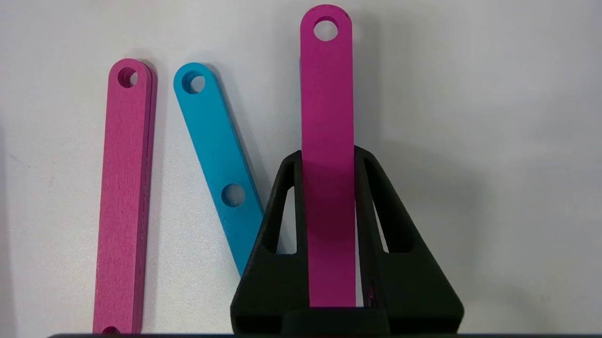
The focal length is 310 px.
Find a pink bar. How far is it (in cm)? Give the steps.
Location: (122, 197)
Edge pixels: (101, 195), (149, 198)
Size in the image = √((149 − 101)² + (198 − 195)²) = 48 px
Actual size ≈ 2.0 cm
Distance from the camera = focal length × actual size ÷ size in the image = 310 × 2.0 ÷ 48 = 12.9 cm
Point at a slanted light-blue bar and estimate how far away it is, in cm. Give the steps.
Location: (216, 160)
Edge pixels: (203, 173), (246, 158)
Size in the image = √((246 − 203)² + (173 − 158)²) = 46 px
Actual size ≈ 1.9 cm
Distance from the camera = focal length × actual size ÷ size in the image = 310 × 1.9 ÷ 46 = 12.8 cm
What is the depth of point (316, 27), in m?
0.133
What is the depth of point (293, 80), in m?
0.134
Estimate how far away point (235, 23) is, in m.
0.136
